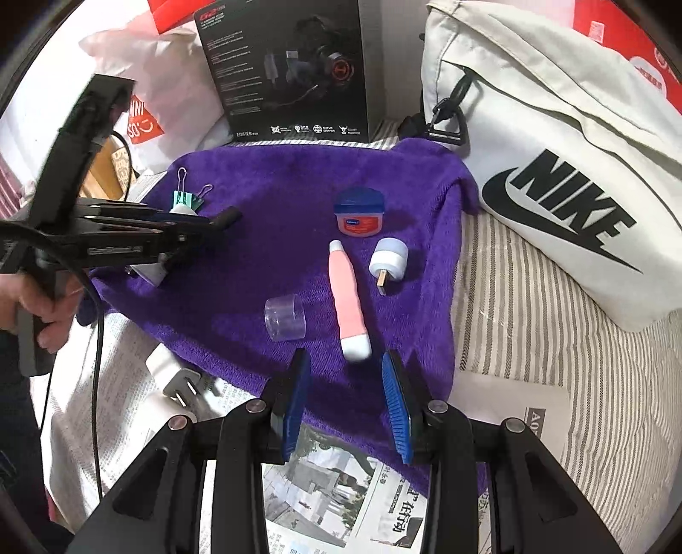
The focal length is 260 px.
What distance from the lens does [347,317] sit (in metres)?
0.15

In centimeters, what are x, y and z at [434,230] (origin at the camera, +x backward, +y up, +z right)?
(-17.8, 4.2, 6.3)

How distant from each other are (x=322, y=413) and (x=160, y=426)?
103 mm

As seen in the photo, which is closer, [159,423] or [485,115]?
[159,423]

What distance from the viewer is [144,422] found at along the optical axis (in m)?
0.14

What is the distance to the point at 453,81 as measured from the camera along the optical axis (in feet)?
0.45

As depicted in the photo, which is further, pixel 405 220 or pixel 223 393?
pixel 405 220

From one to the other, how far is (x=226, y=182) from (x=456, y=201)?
0.804ft

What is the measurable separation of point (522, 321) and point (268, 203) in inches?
9.39

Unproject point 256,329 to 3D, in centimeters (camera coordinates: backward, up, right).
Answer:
(-16.7, -2.7, -6.0)

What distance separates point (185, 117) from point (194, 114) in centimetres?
1.5

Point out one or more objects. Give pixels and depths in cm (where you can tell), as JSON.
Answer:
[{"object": "clear cap", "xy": [285, 317]}, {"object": "little Vaseline tub", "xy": [359, 212], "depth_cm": 17.6}, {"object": "pink tube", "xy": [347, 294], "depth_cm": 16.0}, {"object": "purple towel", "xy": [276, 178], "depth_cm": 24.8}, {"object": "white USB plug", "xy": [388, 261], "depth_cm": 15.7}]

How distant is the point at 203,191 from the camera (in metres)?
0.27

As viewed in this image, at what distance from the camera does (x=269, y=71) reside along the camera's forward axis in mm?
221

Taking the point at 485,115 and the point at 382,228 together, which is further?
the point at 382,228

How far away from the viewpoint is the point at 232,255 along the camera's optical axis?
203 mm

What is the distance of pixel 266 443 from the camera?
0.07m

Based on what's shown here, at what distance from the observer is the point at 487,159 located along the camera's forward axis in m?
0.16
